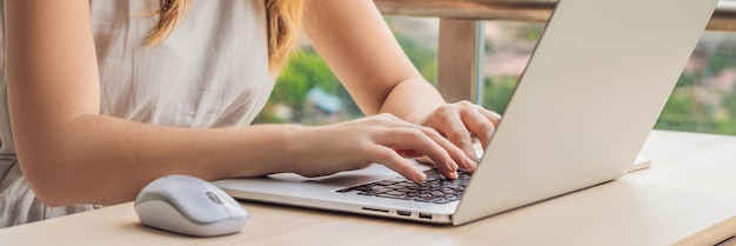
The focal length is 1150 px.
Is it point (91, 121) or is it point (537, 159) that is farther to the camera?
point (91, 121)

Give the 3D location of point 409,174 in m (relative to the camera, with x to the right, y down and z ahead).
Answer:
(0.04, 0.05, 1.12)

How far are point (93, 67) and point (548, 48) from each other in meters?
0.58

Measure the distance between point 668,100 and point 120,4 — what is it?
2.35ft

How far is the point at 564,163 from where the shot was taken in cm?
109

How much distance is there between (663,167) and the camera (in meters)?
1.32

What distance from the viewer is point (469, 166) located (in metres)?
1.19

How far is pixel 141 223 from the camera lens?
999 mm

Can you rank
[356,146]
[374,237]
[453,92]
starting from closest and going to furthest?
[374,237] → [356,146] → [453,92]

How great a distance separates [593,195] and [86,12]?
602 millimetres

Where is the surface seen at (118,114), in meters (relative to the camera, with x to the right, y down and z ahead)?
(-0.34, -0.01, 1.56)

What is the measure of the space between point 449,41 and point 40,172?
116 centimetres

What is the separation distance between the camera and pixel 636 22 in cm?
102

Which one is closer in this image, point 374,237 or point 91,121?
point 374,237

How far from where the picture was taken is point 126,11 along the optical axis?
1.52 meters

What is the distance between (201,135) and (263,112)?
1.18 metres

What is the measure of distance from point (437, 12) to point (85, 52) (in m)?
1.03

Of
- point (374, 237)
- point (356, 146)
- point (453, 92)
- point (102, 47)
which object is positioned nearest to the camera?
point (374, 237)

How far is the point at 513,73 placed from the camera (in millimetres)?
2354

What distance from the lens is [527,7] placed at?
2143mm

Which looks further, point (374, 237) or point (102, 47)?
point (102, 47)

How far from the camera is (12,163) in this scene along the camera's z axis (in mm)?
1560

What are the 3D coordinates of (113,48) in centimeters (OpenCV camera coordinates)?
(-33, -10, 152)
